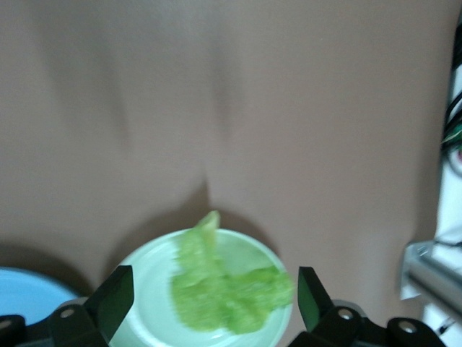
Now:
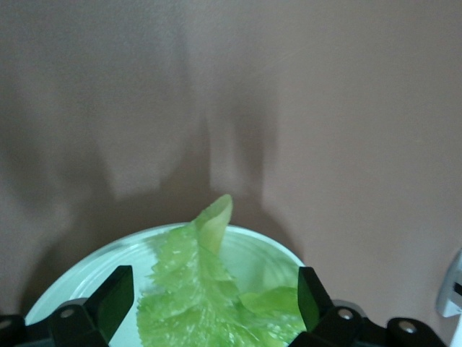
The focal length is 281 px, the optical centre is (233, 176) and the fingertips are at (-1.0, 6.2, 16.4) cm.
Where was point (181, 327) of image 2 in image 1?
[194, 294]
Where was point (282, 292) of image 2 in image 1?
[258, 272]
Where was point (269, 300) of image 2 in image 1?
[250, 277]
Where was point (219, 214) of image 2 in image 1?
[209, 222]
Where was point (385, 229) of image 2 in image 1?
[339, 229]
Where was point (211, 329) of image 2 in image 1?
[214, 297]
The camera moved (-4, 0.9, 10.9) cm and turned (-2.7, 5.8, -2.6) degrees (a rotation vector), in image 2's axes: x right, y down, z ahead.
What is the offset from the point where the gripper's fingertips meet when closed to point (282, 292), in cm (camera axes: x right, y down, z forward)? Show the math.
Match in image 1: (258, 272)
Lens distortion: small
Without the rotation = (258, 272) rotated by (2.7, -5.8, 2.6) degrees = (225, 258)
Disparity in x = 225 − 282 = -57 px
Pixels from centre = 225 − 233 = -8 px
Depth = (focal length × move right − pixels from centre × move ahead) ÷ disparity = (281 × (-4) − (-8) × 10.9) ÷ (-57) = (-1124 − (-87.2)) ÷ (-57) = -1036.8 ÷ (-57) = 18.2 cm
Right of the camera = (x − centre x) × depth ÷ focal length = (282 − 233) × 18.2 ÷ 281 = 3.2 cm
Down from the camera = (y − centre y) × depth ÷ focal length = (292 − 176) × 18.2 ÷ 281 = 7.5 cm
From the fingertips = (right, down, depth) − fingertips = (3.2, 7.5, 18.2) − (-1.0, 6.2, 16.4) = (4.2, 1.3, 1.8) cm
Between the fingers? no
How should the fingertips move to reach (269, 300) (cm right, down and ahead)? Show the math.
Match in image 1: (250, 277)
Lens distortion: small
Without the rotation = (250, 277) rotated by (2.7, -5.8, 2.6) degrees = (217, 262)
Disparity in x = 217 − 269 = -52 px
Pixels from centre = 217 − 233 = -16 px
Depth = (focal length × move right − pixels from centre × move ahead) ÷ disparity = (281 × (-4) − (-16) × 10.9) ÷ (-52) = (-1124 − (-174.4)) ÷ (-52) = -949.6 ÷ (-52) = 18.3 cm
Right of the camera = (x − centre x) × depth ÷ focal length = (269 − 233) × 18.3 ÷ 281 = 2.3 cm
Down from the camera = (y − centre y) × depth ÷ focal length = (300 − 176) × 18.3 ÷ 281 = 8.1 cm
From the fingertips = (right, down, depth) − fingertips = (2.3, 8.1, 18.3) − (-1.0, 6.2, 16.4) = (3.3, 1.9, 1.9) cm
Between the fingers? no
